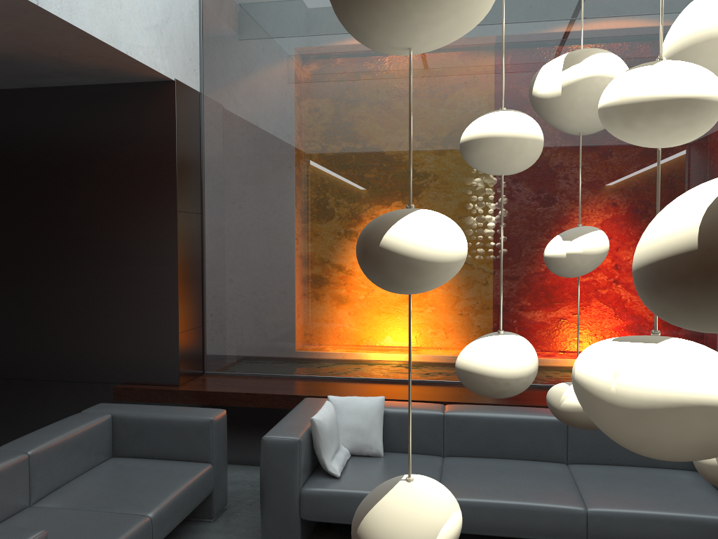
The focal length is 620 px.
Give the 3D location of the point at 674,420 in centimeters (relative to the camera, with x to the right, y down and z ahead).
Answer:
(20, 10, 40)

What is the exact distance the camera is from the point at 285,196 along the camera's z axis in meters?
5.21

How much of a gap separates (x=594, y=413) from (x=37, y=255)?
17.9ft

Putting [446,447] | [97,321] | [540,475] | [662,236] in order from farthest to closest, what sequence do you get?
[97,321] > [446,447] > [540,475] > [662,236]

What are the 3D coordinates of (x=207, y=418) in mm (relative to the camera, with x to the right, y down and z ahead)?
(-938, 921, 3843)

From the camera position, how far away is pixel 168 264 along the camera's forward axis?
4900mm

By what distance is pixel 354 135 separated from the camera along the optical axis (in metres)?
5.08

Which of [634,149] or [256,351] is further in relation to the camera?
[256,351]

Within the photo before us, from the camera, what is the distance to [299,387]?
16.1ft

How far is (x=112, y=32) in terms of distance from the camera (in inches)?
158

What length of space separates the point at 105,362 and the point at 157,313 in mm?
613

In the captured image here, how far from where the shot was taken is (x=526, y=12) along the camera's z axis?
480cm

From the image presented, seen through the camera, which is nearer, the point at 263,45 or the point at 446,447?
the point at 446,447

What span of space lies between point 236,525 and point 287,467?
28.5 inches

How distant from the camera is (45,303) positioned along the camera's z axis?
16.8 feet

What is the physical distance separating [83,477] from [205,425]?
2.38 feet

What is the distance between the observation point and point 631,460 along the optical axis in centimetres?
375

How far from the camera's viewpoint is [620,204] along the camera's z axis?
4.74 m

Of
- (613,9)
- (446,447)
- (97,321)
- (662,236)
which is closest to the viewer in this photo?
(662,236)

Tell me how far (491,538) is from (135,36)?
398 cm

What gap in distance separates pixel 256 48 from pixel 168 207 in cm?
153

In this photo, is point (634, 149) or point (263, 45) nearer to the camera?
point (634, 149)

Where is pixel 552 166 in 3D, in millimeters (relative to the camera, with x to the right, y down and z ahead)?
(1496, -796, 4816)
